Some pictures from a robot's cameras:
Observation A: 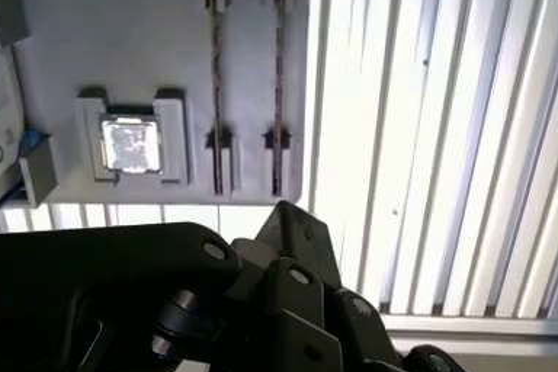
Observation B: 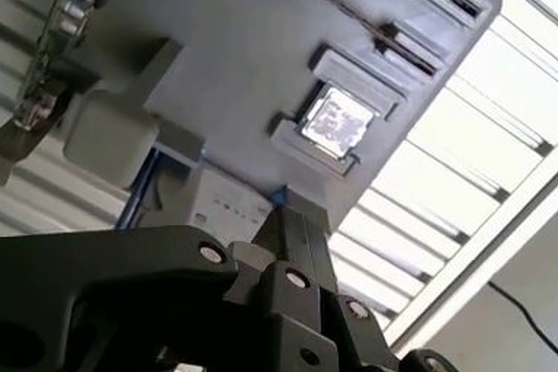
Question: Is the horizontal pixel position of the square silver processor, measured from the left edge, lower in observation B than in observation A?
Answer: no

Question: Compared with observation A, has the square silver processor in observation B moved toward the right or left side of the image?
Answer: right

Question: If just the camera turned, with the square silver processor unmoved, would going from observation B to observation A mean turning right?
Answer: yes

